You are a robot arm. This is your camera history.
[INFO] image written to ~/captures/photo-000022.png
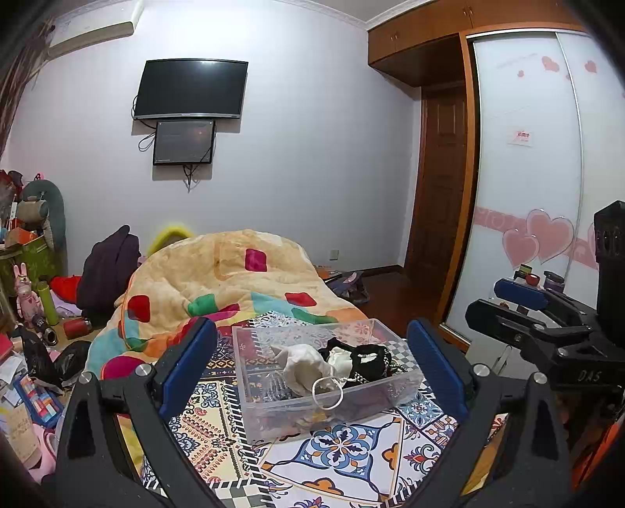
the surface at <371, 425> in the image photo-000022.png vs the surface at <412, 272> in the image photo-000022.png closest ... surface at <371, 425> in the image photo-000022.png
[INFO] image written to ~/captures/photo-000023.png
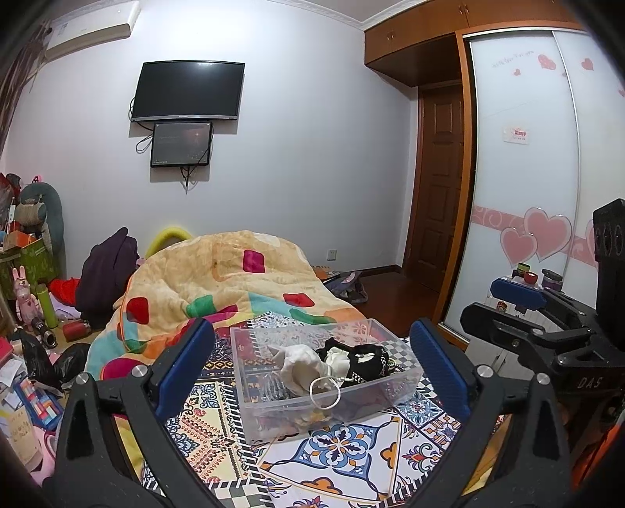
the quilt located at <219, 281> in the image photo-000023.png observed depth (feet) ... 2.5
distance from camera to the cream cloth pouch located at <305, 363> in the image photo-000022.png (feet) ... 0.8
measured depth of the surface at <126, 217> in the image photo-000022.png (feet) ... 4.1
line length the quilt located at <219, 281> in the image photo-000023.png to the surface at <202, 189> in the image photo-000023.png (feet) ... 3.2
